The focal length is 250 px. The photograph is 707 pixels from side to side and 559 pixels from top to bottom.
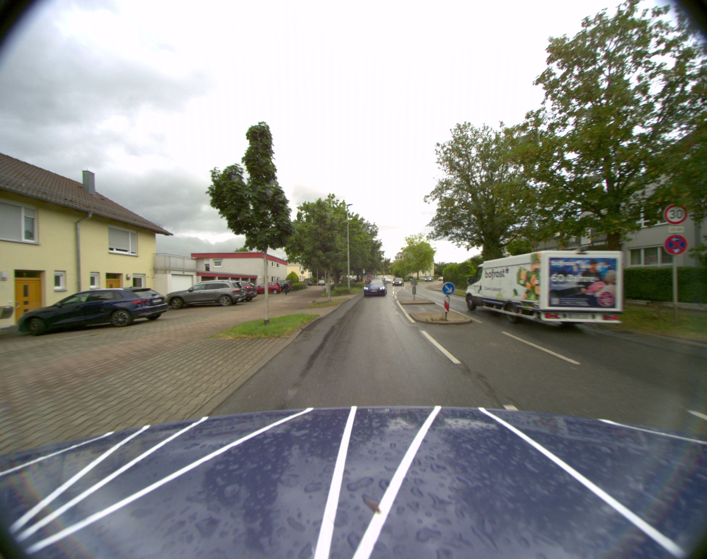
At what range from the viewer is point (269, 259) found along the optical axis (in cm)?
3998

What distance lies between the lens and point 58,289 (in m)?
11.5

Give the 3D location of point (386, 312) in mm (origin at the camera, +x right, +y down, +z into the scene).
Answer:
(1697, 1616, 13420)

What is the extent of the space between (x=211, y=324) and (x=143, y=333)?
6.50 feet

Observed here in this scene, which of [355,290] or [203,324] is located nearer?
[203,324]

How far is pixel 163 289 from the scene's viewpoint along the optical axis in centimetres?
1712

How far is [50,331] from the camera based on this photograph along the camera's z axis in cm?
849

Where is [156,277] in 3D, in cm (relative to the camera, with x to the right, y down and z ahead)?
(-1367, -31, 1708)

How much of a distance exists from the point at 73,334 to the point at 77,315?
1.40 metres

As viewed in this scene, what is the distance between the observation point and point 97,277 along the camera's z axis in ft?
43.6

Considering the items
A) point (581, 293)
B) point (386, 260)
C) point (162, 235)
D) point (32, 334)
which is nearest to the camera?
point (581, 293)

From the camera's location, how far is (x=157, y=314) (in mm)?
9541

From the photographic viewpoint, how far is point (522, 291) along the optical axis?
24.6ft

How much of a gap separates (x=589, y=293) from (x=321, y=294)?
82.0 feet

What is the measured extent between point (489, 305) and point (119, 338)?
1242 centimetres

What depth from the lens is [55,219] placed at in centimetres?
1133

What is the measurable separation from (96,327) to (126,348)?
4315 mm

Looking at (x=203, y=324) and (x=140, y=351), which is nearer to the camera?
(x=140, y=351)

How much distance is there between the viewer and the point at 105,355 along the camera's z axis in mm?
5546

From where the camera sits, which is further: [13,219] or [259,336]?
[13,219]

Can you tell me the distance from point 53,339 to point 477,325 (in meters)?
14.7

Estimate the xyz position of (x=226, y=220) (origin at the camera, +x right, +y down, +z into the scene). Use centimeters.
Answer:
(-391, -189, 758)

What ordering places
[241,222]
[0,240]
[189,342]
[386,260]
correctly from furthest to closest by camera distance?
[386,260] > [0,240] > [241,222] > [189,342]
